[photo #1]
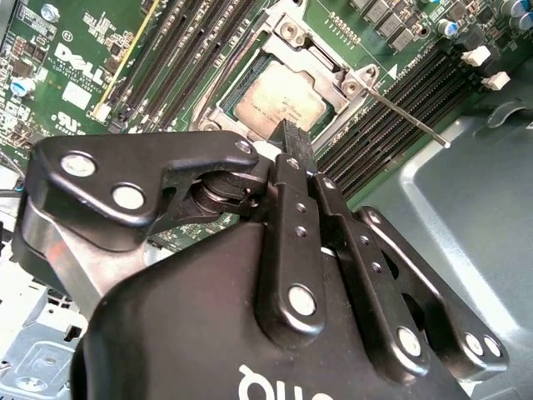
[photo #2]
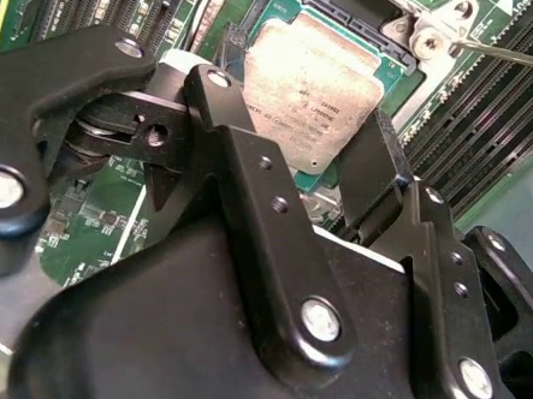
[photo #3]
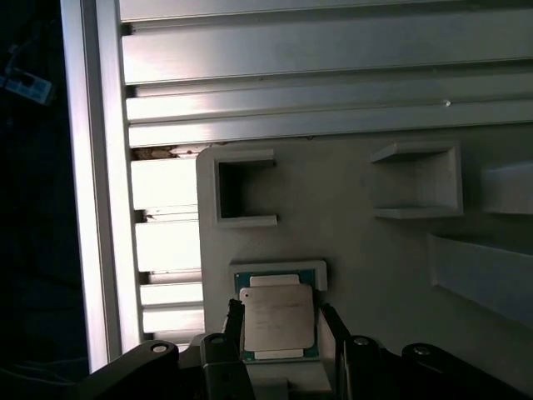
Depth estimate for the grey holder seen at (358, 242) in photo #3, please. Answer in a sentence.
Seen from the camera, the grey holder seen at (358, 242) in photo #3 lies at a depth of 20.3 cm.
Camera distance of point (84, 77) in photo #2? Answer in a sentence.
The distance from the camera to point (84, 77) in photo #2 comes out to 8.9 cm.
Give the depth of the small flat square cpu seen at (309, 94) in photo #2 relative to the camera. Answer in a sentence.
The distance from the camera to the small flat square cpu seen at (309, 94) in photo #2 comes out to 14.3 cm.
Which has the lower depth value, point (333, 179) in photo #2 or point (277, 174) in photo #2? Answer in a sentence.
Between point (333, 179) in photo #2 and point (277, 174) in photo #2, the lens is nearest to point (277, 174) in photo #2.
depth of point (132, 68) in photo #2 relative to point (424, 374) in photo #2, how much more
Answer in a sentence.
From the camera, point (132, 68) in photo #2 is more distant than point (424, 374) in photo #2 by 2.6 cm.
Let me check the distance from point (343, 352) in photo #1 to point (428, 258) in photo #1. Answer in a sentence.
The Euclidean distance from point (343, 352) in photo #1 to point (428, 258) in photo #1 measures 12.3 cm.
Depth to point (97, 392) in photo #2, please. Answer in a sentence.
From where the picture was taken, point (97, 392) in photo #2 is about 5.2 cm away.
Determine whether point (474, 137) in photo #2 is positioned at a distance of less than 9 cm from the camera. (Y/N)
N.
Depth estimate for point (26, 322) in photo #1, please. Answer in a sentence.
Seen from the camera, point (26, 322) in photo #1 lies at a depth of 18.9 cm.
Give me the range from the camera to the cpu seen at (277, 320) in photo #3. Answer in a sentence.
The estimated depth of the cpu seen at (277, 320) in photo #3 from the camera is 18.9 cm.
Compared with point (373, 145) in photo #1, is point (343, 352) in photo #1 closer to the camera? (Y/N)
Y.
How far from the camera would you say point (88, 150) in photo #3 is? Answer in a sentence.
From the lens, point (88, 150) in photo #3 is about 20.9 cm away.
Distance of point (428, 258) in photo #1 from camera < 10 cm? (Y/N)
N.
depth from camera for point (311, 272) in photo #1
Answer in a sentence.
Point (311, 272) in photo #1 is at a depth of 7.6 cm.
